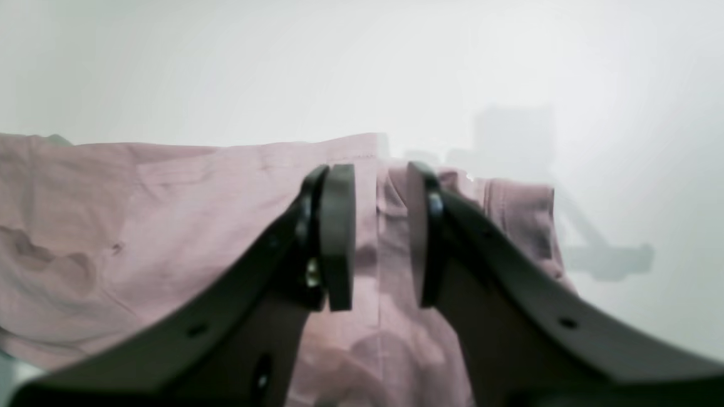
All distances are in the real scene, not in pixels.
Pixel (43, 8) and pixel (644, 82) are 40.1 cm apart.
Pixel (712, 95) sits 18.6 cm from the camera.
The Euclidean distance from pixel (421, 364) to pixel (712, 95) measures 22.5 cm.
